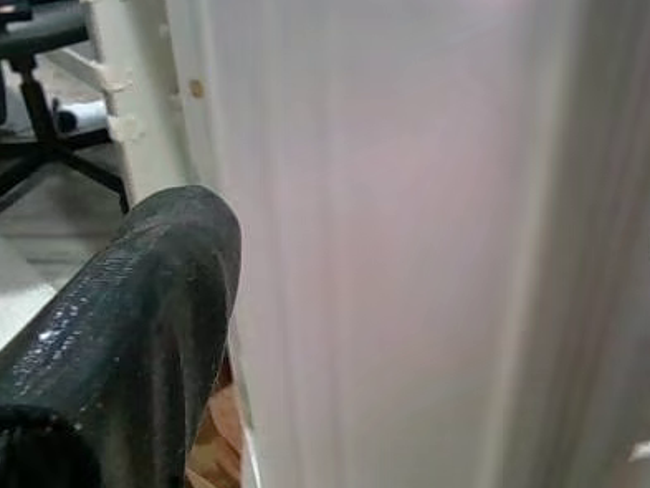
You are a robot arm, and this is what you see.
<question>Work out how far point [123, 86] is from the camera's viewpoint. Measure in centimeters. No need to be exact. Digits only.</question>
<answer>87</answer>
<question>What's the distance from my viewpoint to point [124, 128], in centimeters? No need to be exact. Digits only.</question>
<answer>90</answer>
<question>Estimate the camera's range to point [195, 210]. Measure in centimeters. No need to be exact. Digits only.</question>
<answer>9</answer>
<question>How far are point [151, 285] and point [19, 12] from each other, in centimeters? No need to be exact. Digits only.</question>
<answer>123</answer>
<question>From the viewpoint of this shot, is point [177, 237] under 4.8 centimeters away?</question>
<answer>Nope</answer>
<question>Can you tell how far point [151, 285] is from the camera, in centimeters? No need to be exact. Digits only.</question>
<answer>7</answer>
